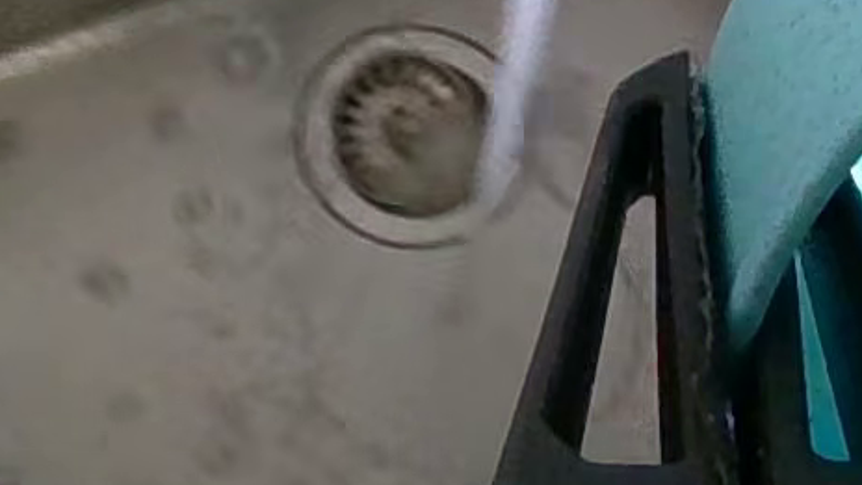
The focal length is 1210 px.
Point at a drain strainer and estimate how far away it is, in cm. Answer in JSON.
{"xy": [389, 127], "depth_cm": 60.7}
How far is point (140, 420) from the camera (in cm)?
53.7
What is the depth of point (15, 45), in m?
0.570
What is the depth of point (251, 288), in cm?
56.7
